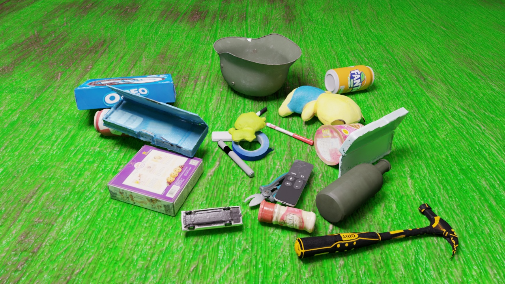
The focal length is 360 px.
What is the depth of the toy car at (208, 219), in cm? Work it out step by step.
Edge pixels: (181, 221), (242, 215)
Real span ≈ 11.5 cm
Span in pixels = √((242 − 181)² + (221 − 215)²) = 61 px
Depth = focal length × real span ÷ span in pixels = 360 × 11.5 ÷ 61 = 67.9 cm
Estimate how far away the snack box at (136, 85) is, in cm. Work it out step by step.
Edge pixels: (74, 95), (174, 88)
Real span ≈ 27.1 cm
Span in pixels = √((174 − 74)² + (95 − 88)²) = 100 px
Depth = focal length × real span ÷ span in pixels = 360 × 27.1 ÷ 100 = 97.6 cm
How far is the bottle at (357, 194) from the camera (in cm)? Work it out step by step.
Edge pixels: (319, 213), (390, 163)
Real span ≈ 18.1 cm
Span in pixels = √((390 − 319)² + (213 − 163)²) = 87 px
Depth = focal length × real span ÷ span in pixels = 360 × 18.1 ÷ 87 = 74.9 cm
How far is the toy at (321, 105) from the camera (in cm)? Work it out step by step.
Edge pixels: (282, 101), (364, 119)
Real span ≈ 22.9 cm
Span in pixels = √((364 − 282)² + (119 − 101)²) = 84 px
Depth = focal length × real span ÷ span in pixels = 360 × 22.9 ÷ 84 = 98.1 cm
